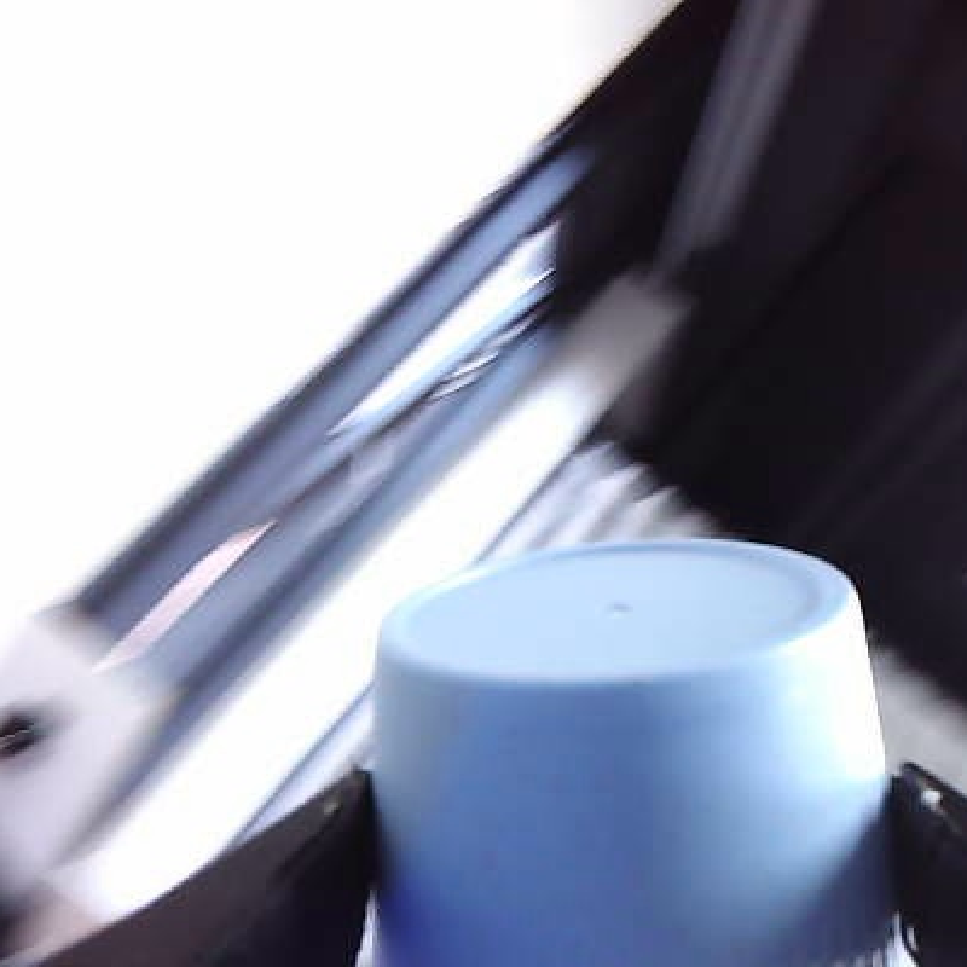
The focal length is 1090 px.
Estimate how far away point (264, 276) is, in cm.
129.0
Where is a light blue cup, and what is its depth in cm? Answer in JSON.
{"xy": [644, 960], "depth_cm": 10.4}
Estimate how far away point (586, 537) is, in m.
3.07
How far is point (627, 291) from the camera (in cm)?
308.3
